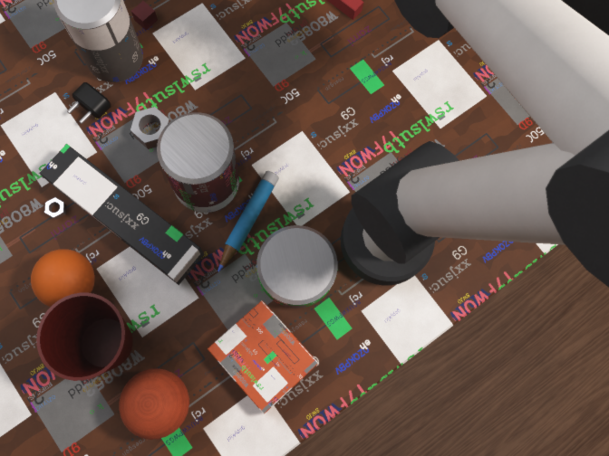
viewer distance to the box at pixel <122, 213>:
0.67 m
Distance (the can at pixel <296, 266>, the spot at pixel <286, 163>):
0.13 m
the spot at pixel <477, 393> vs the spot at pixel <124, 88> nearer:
The spot at pixel <124, 88>
